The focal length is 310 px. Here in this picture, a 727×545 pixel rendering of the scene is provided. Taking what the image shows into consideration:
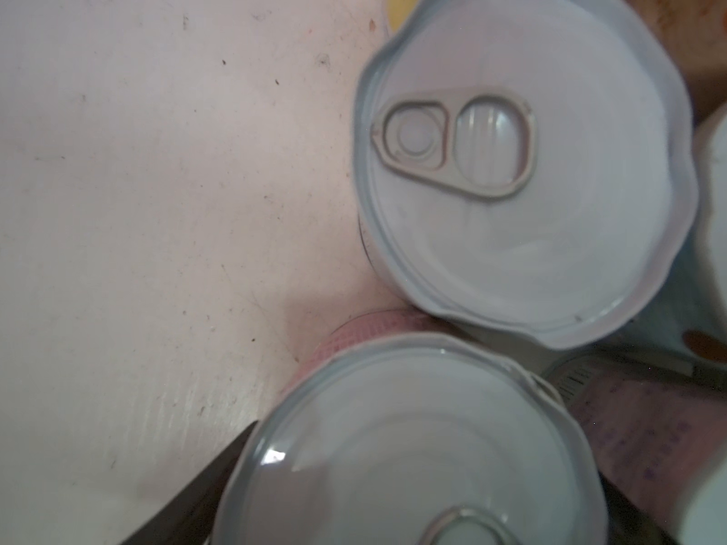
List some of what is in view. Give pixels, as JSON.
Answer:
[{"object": "pink-labelled can", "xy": [405, 425]}]

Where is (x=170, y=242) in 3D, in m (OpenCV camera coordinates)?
(-0.071, -0.011, 0.122)

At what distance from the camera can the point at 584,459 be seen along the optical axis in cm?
5.8

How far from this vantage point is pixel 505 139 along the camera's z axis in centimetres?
6.0

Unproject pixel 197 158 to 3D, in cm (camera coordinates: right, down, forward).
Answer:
(-6.2, -4.1, 12.3)

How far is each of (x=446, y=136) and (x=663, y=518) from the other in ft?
0.29

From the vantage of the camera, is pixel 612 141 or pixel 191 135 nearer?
pixel 612 141

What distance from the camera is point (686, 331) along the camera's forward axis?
0.07m

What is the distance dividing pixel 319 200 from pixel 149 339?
0.257 ft

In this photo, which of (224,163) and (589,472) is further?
(224,163)

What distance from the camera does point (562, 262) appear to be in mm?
59

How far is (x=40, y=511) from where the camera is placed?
12.0 cm

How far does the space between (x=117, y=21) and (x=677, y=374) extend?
22.2 centimetres

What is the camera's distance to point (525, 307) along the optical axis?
0.194 feet

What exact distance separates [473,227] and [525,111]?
2.5 centimetres

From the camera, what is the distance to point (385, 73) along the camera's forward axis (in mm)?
61

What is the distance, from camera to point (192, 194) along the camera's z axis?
12.2cm
